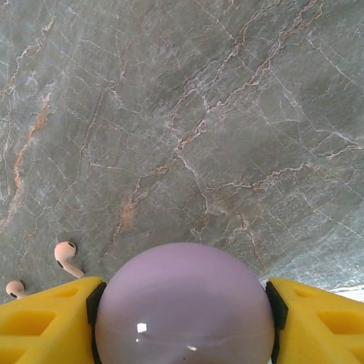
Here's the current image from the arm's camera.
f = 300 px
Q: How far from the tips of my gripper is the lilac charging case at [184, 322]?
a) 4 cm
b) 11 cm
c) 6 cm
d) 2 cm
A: d)
